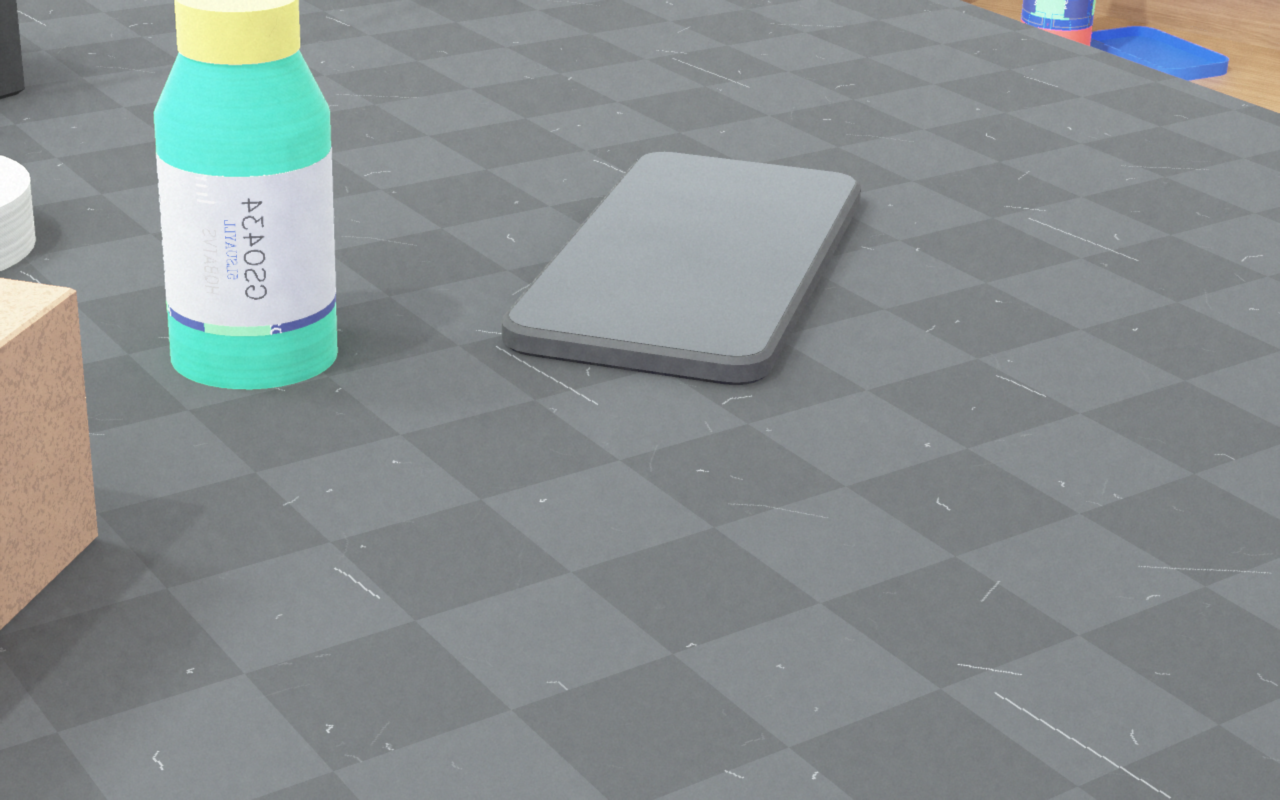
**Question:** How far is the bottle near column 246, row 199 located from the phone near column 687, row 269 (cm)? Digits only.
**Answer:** 13.9

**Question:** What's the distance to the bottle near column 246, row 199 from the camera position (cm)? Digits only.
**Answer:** 52.8

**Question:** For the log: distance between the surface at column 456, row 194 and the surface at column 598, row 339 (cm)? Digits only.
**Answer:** 13.6

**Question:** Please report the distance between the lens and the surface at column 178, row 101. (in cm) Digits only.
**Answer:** 52.6

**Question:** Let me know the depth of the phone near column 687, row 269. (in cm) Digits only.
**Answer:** 61.2

